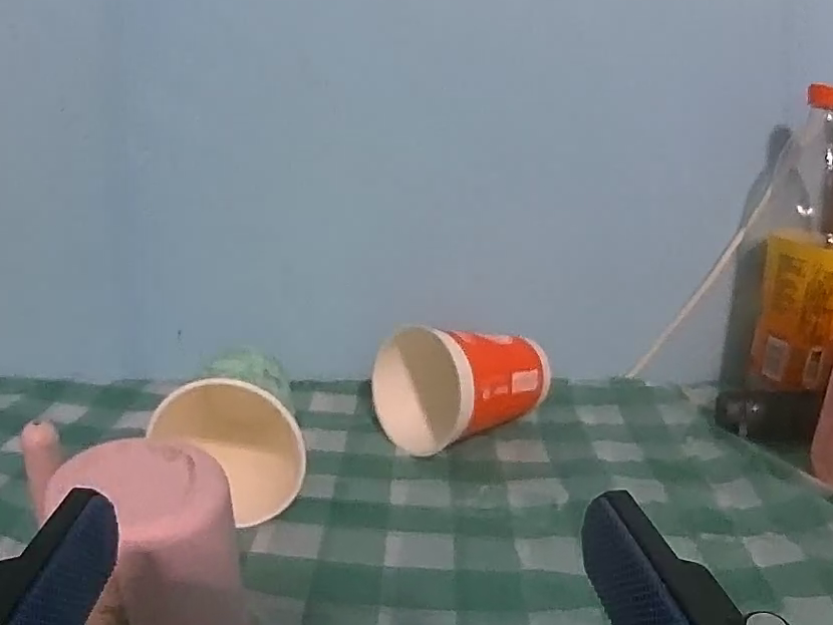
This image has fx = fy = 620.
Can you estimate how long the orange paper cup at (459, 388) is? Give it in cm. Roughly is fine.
12 centimeters
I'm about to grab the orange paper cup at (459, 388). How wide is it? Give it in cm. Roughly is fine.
7 centimeters
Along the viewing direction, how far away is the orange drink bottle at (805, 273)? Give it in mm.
373 millimeters
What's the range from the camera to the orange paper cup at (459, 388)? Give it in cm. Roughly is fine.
36 centimeters
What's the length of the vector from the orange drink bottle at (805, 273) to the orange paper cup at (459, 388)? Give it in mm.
286 millimeters
